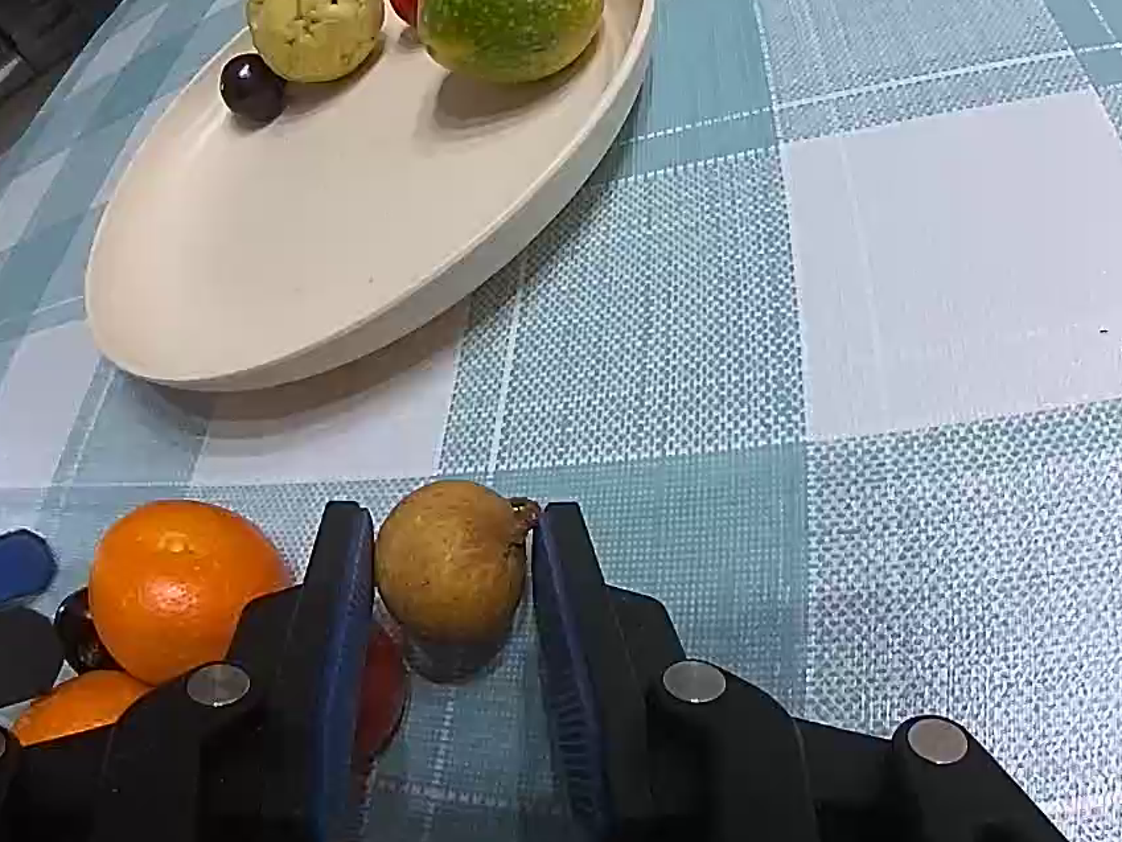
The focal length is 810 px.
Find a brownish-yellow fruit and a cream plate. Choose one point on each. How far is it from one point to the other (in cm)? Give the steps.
Brownish-yellow fruit: pixel (451, 549), depth: about 11.8 cm
Cream plate: pixel (253, 257), depth: about 24.4 cm
Difference in the image plane: about 8.2 cm
Depth difference = 24.4 - 11.8 = 12.6 cm
Total distance = sqrt(difference in the image plane^2 + depth difference^2) = sqrt(8.2^2 + 12.6^2) = 15.0 cm
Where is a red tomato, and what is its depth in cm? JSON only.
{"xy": [385, 686], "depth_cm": 12.8}
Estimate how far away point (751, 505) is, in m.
0.127
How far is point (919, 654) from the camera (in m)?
0.098
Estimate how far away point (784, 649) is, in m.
0.110
